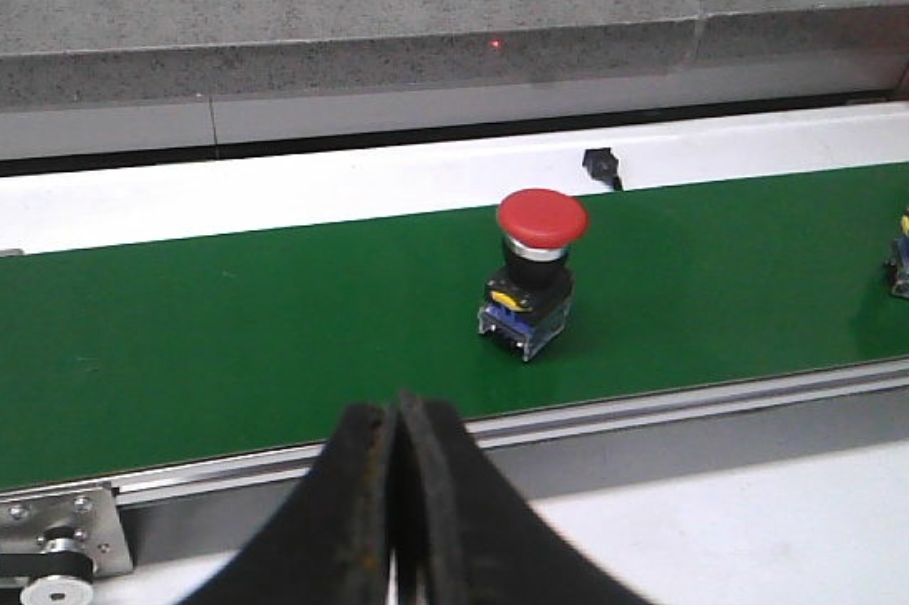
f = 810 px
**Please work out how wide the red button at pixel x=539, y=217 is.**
1.5 inches

